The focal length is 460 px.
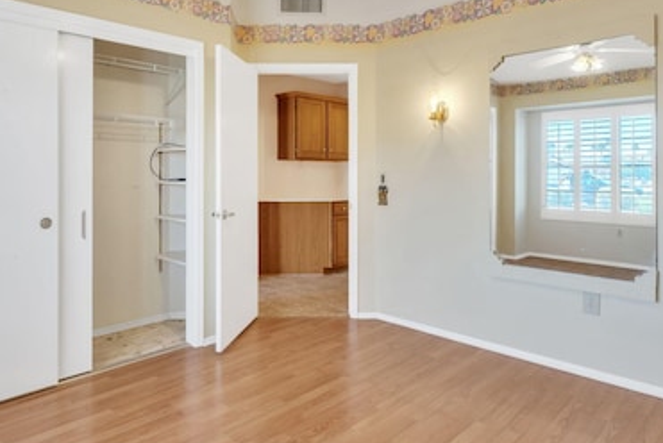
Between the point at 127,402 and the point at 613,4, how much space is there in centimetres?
362

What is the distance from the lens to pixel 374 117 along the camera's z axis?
3.98 m

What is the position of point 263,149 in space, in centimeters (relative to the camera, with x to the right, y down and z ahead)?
(-85, -92, 558)

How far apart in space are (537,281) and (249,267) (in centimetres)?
207

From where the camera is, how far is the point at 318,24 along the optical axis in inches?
149

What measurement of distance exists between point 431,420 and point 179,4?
3038 mm

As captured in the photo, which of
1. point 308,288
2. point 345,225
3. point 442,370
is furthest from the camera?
point 345,225

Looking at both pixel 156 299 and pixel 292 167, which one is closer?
pixel 156 299

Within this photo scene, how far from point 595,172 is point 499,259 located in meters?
0.84

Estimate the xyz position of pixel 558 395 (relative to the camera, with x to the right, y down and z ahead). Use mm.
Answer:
(1270, 960, 2833)

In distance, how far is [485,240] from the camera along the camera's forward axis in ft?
11.2

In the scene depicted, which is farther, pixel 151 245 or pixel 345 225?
pixel 345 225

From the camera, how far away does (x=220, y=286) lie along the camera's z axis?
3.15m

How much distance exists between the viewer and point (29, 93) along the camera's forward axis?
2.42 meters

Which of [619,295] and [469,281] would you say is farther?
[469,281]

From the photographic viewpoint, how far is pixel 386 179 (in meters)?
3.96

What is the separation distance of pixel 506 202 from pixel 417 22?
158 cm

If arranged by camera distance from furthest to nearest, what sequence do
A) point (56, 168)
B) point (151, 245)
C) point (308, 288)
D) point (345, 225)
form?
point (345, 225) > point (308, 288) > point (151, 245) > point (56, 168)

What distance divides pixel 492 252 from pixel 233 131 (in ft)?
6.68

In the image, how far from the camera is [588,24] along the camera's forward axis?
9.34 ft

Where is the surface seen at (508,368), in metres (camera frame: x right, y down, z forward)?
(1.13, 0.93, 3.19)

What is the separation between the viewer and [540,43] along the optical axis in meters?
3.04

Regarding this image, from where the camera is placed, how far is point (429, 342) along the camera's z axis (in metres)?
3.63
